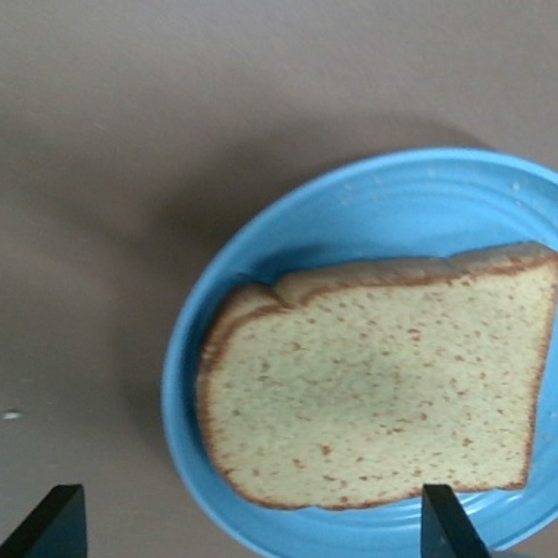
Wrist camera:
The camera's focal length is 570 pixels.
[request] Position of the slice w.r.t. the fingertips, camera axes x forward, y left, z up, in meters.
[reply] [0.056, -0.037, 0.022]
